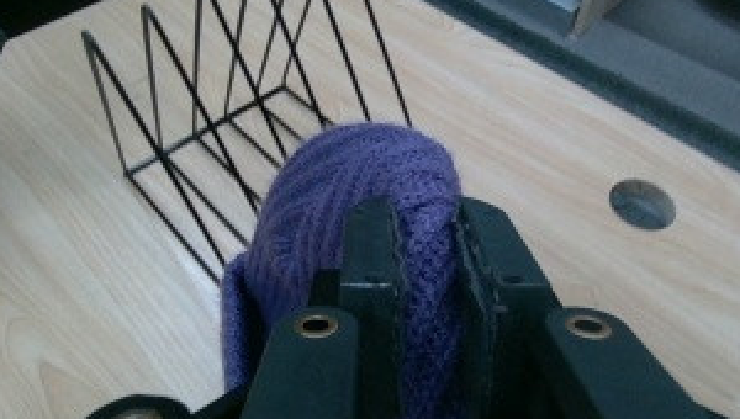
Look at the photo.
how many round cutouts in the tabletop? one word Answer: One
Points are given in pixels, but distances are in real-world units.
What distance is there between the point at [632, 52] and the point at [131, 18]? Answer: 132.8cm
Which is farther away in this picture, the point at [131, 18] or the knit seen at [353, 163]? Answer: the point at [131, 18]
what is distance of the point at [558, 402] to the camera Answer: 6.3cm
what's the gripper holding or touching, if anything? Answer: a purple knitted item
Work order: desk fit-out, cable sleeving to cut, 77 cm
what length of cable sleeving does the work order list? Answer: The work order lists 77 cm of cable sleeving.
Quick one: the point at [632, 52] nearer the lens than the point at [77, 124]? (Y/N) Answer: N
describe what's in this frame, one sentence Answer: A dark gripper has its jaws around a purple knitted item on a light wood-look table, with a black wire rack behind it.
